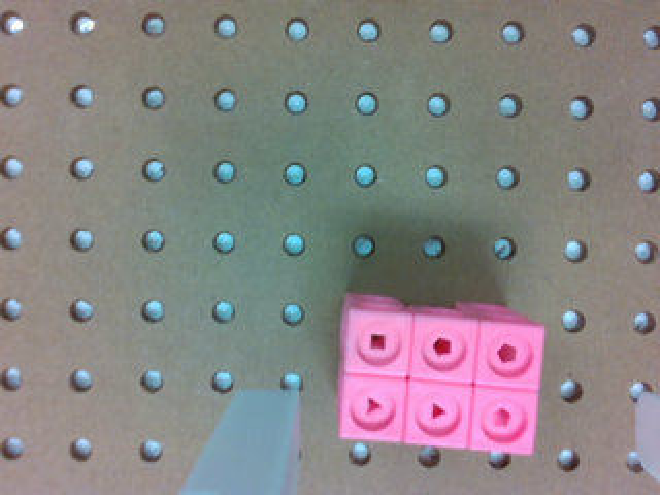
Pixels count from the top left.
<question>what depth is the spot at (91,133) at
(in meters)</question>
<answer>Estimated at 0.220m.</answer>
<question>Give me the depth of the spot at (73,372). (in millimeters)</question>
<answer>223mm or so.</answer>
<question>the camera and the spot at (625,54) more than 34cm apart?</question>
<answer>no</answer>
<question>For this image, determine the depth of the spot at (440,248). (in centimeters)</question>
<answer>22.5cm from the camera.</answer>
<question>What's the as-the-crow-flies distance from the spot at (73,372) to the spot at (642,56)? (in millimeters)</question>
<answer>Approximately 226mm.</answer>
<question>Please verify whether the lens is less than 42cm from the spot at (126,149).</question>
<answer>yes</answer>
